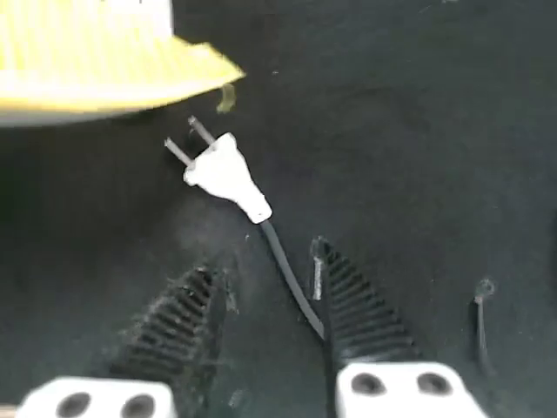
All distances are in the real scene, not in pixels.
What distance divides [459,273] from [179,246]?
0.452 feet

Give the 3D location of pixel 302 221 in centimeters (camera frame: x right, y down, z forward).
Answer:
(1.3, 0.8, 17.9)

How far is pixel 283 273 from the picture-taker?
182 mm

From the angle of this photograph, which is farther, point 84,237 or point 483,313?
point 483,313

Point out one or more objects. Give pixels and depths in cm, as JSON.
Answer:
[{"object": "white two-prong plug", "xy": [224, 173], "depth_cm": 16.7}]

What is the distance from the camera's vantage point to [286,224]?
178 mm

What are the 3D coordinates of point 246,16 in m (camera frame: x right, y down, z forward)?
(-0.011, -0.075, 0.159)

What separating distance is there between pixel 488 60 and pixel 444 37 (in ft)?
0.082

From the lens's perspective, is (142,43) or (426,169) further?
(426,169)

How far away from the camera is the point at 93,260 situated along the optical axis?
166 mm

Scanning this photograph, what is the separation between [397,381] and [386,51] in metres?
0.141

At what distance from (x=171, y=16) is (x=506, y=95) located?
153 mm

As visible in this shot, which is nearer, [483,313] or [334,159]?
[334,159]

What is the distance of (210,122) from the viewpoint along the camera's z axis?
16.4cm

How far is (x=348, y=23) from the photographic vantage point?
167 millimetres

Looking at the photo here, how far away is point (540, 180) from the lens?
198 mm

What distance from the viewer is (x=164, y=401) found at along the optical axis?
0.071 metres

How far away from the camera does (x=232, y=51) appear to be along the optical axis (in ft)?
0.527
